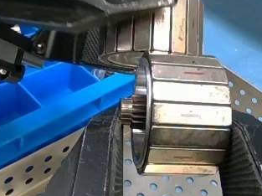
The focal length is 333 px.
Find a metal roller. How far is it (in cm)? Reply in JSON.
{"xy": [184, 114], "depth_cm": 8.2}
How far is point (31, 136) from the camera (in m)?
0.21
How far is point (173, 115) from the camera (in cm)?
8.2
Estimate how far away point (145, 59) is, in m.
0.09
